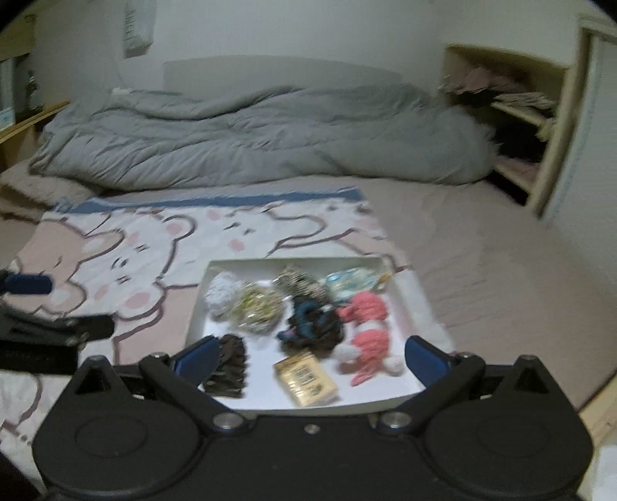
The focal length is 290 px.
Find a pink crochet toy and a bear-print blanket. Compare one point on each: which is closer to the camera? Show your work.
Pink crochet toy: at (369, 348), depth ≈ 35.9 cm
Bear-print blanket: at (134, 263), depth ≈ 51.2 cm
Comparison: 35.9 < 51.2
Answer: pink crochet toy
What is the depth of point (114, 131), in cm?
75.3
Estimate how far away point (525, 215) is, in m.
0.817
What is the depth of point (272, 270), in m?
0.503
